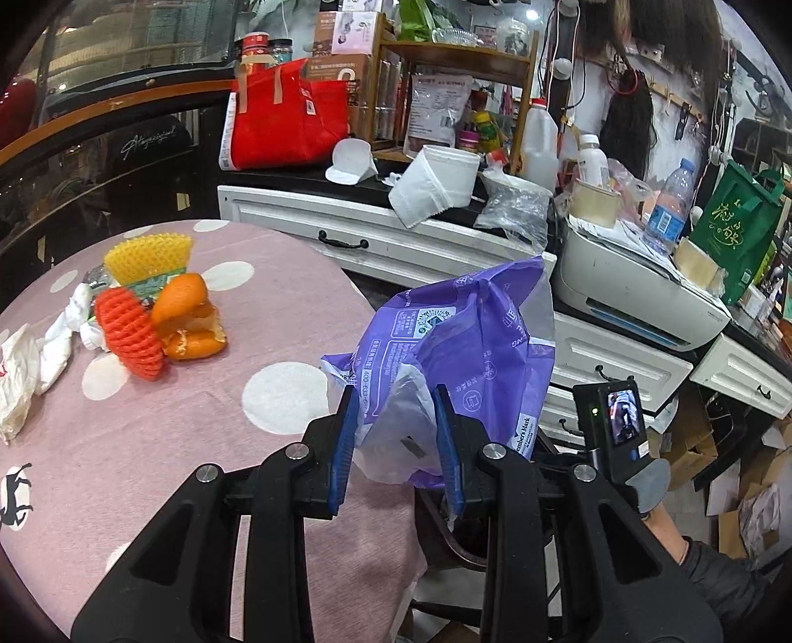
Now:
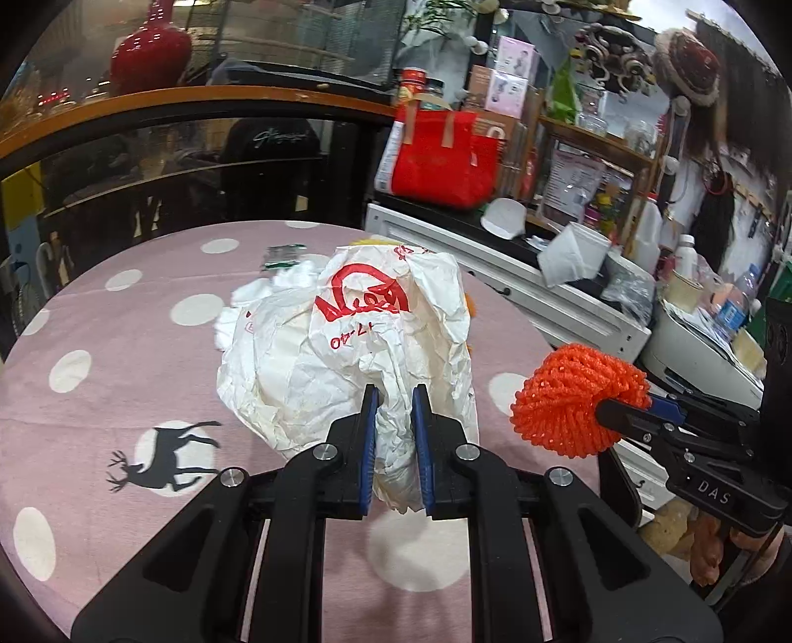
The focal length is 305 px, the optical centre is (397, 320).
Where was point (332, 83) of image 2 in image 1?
[160, 77]
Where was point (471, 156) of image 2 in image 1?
[307, 105]
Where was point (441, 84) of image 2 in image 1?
[289, 42]
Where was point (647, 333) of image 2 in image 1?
[551, 259]
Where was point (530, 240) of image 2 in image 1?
[386, 179]
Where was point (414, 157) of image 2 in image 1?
[249, 124]
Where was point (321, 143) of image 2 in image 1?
[191, 134]
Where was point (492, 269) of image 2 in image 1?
[343, 223]
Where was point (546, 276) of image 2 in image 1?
[401, 215]
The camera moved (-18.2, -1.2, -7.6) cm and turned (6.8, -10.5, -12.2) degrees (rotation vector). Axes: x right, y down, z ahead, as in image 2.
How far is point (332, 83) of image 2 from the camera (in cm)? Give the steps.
Match in image 1: (160, 77)
Lens distortion: too large to triangulate
Estimated depth ≈ 58.1 cm
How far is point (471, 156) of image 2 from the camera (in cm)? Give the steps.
Match in image 1: (307, 105)
Lens distortion: too large to triangulate
Estimated depth ≈ 65.0 cm
